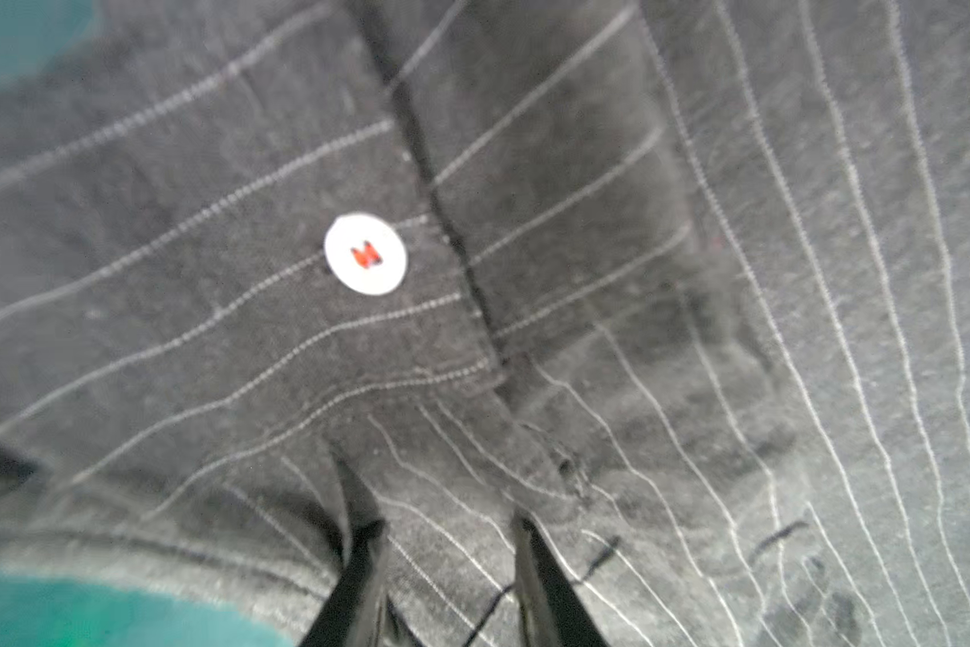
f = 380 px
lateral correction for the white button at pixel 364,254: left
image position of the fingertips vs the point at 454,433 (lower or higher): lower
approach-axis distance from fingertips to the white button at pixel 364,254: 0.9 cm
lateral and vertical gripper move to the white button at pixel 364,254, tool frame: left by 1.5 cm / up by 6.8 cm
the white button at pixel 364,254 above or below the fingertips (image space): above
